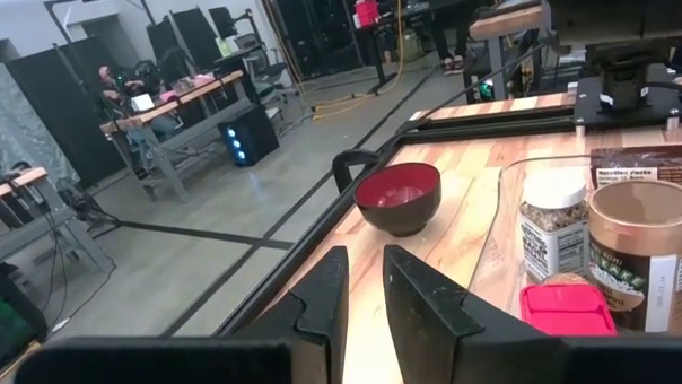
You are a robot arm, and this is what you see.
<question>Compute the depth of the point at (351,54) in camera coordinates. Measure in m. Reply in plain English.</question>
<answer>Measured from the camera, the point at (351,54) is 5.40 m away.</answer>
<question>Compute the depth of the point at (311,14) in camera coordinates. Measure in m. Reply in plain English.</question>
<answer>Measured from the camera, the point at (311,14) is 5.26 m away.</answer>
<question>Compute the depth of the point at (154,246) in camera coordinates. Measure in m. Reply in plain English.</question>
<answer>Measured from the camera, the point at (154,246) is 2.84 m away.</answer>
